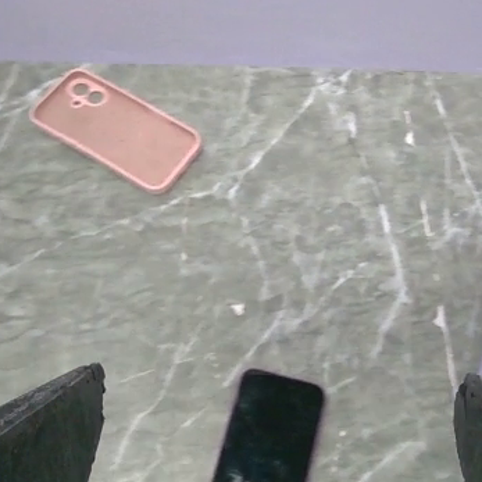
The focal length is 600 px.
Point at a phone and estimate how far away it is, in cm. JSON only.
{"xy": [266, 457], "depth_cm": 46.3}
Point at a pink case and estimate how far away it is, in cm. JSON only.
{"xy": [89, 113], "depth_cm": 56.9}
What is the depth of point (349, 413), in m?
0.488
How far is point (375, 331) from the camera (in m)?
0.519
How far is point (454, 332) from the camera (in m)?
0.527
